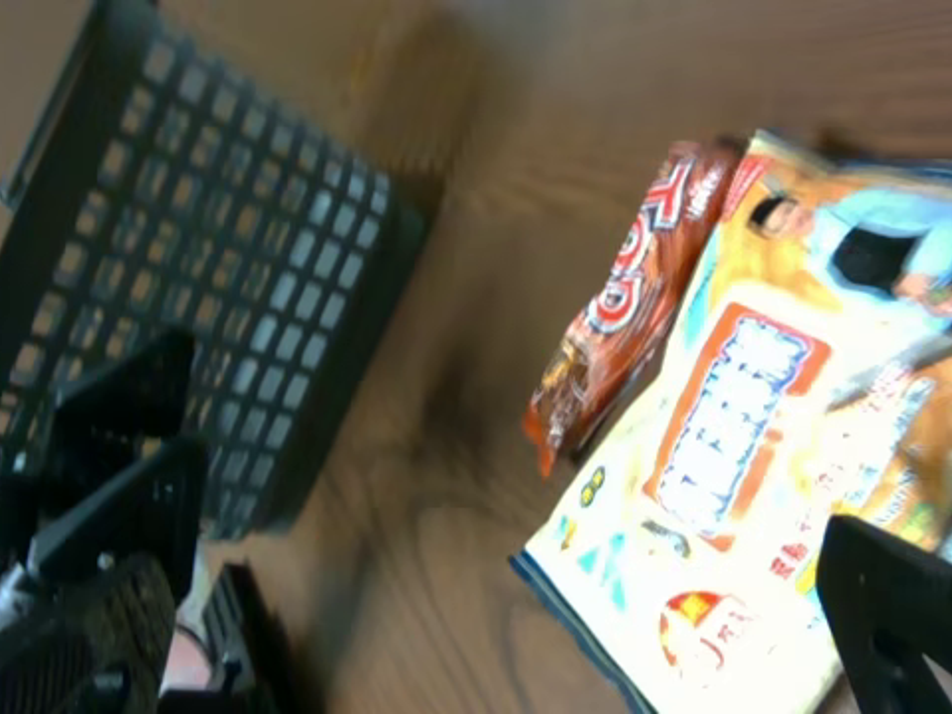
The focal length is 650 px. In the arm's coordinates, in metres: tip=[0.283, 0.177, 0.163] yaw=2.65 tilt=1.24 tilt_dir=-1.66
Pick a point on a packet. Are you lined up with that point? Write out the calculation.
Packet: pixel (895, 284)
Where the gripper would land if it went straight down: (926, 702)
Offset right in the image ≈ 0.048 m, ignoring height (the point only appears left of the landing spot because of the viewpoint)
Offset up in the image ≈ 0.102 m
Image right, in the arm's axes = (cos(yaw), sin(yaw)) = (cos(2.65), sin(2.65)) = (-0.882, 0.472)
Image up, in the arm's axes = (-sin(yaw), cos(yaw)) = (-0.472, -0.882)
Move = offset right × image right + offset up × image up = 0.048 × (-0.882, 0.472) + 0.102 × (-0.472, -0.882) = (-0.090, -0.067) m
New position = tip + move = (0.283, 0.177) + (-0.090, -0.067) = (0.193, 0.110) m
Length of the move = √((-0.090)² + (-0.067)²) = 0.112 m
Lined up (within 0.02 m)? 0.112 ≥ 0.02, so no
